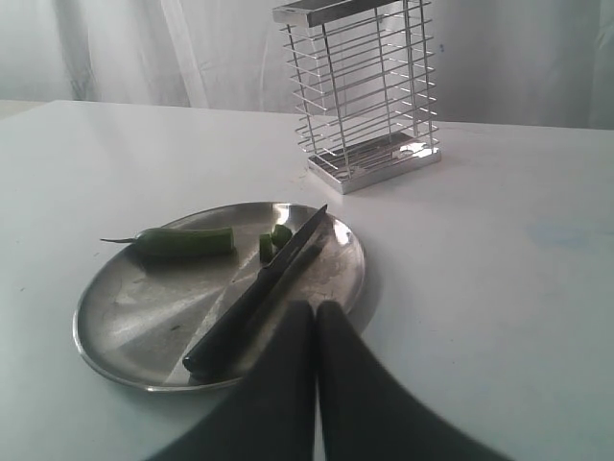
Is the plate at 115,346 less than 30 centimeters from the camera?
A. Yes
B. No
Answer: B
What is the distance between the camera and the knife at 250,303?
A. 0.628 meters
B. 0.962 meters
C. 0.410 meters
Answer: C
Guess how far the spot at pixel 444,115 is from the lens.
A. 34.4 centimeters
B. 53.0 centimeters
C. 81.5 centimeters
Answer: C
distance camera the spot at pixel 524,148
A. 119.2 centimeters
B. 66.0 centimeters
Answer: B
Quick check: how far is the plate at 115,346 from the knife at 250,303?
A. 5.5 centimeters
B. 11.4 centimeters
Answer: B
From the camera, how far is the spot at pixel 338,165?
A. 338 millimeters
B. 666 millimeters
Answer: B
